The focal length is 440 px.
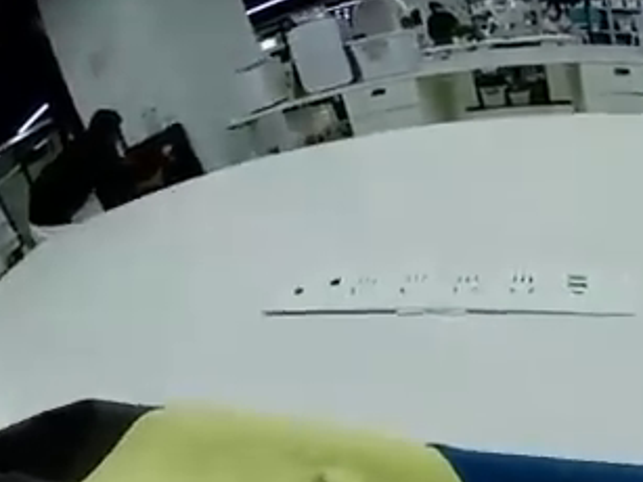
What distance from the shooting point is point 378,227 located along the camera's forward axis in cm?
47.2

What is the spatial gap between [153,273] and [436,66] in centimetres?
200.7

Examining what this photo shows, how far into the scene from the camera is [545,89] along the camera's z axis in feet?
12.968

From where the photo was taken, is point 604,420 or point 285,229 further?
point 285,229

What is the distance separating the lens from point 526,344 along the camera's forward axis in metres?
0.248

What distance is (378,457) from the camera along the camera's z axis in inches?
7.06

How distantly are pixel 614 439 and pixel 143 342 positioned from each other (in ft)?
1.372

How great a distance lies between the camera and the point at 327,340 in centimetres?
31.9

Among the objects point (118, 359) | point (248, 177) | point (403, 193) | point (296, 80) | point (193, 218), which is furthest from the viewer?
point (296, 80)

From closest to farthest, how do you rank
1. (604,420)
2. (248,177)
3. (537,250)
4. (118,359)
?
1. (604,420)
2. (537,250)
3. (118,359)
4. (248,177)

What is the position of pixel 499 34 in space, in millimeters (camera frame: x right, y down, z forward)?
(2108, -2772, 4899)

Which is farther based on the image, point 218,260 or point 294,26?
point 294,26

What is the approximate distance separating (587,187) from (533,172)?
0.268 feet

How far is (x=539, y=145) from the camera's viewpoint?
1.922 ft

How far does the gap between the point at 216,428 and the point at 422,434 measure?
0.394 ft

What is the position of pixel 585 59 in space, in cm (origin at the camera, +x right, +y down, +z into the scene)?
(114.2, -92.0, 165.9)

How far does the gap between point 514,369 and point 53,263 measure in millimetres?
1197

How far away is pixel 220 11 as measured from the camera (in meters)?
2.850

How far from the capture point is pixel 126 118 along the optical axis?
265.3 cm

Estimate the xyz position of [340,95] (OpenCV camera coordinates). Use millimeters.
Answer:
(82, -762, 2207)

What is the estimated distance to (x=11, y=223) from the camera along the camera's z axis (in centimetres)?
495.1

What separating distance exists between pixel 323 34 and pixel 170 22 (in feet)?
3.522
